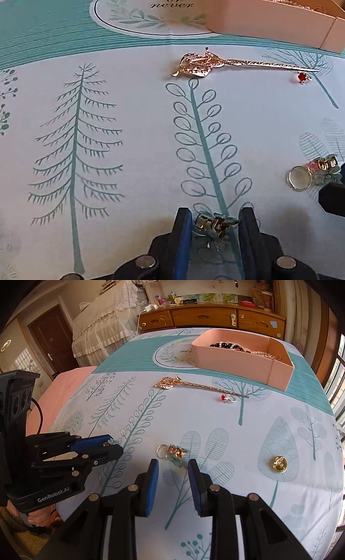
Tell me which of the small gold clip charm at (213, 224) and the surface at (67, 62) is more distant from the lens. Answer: The surface at (67, 62).
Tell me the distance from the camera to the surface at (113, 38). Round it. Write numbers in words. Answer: Twenty-three centimetres.
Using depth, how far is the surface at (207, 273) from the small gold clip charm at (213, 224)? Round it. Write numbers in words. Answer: Three centimetres.
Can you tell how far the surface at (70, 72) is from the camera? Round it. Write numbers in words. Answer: Twenty centimetres.
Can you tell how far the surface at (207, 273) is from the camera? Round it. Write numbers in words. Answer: Eleven centimetres.
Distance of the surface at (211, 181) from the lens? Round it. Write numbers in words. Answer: Fourteen centimetres.
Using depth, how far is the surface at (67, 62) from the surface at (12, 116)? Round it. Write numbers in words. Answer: Seven centimetres.
